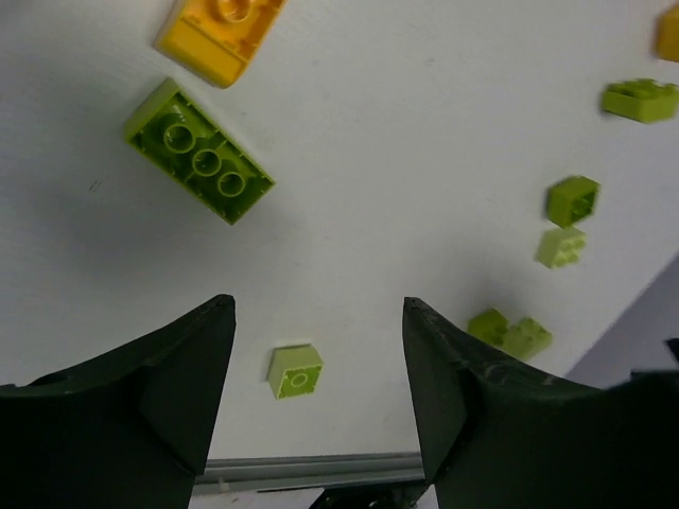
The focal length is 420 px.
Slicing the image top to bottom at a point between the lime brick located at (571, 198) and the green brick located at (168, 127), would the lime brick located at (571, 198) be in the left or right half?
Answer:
right
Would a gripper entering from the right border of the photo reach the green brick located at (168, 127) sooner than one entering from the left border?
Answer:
no
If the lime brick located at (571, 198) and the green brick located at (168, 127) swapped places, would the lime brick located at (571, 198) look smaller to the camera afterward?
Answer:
no
